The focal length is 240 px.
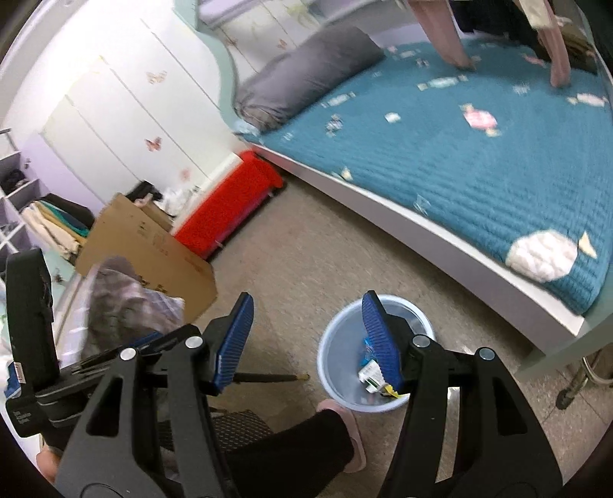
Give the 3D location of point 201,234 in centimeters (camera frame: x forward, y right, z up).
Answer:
(147.2, -71.4, 1.3)

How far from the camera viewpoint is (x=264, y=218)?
1547 millimetres

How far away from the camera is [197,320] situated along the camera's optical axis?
4.278 feet

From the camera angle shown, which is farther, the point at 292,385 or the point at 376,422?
the point at 292,385

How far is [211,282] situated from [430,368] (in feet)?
4.846

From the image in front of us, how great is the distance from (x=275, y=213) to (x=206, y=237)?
501mm

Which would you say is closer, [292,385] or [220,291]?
[292,385]

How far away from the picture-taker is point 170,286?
3.793 ft

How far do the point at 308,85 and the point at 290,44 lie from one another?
0.873 metres

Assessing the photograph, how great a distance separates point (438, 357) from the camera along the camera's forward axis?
0.210 ft

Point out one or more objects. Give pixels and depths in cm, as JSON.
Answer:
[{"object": "red bench", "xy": [226, 208], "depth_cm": 148.4}, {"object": "cardboard box", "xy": [153, 249], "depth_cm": 105.4}, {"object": "bin", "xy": [336, 357], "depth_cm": 50.5}, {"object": "teal bedspread", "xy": [478, 172], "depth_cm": 30.2}]

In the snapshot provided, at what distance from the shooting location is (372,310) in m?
0.102

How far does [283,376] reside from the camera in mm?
628

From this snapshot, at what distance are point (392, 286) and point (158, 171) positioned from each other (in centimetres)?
171.4

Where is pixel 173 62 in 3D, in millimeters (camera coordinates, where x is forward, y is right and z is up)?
(1141, -969, 1248)

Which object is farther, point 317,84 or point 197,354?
point 317,84

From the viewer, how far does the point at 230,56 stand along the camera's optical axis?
1.299 m

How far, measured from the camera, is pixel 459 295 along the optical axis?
23.44 inches
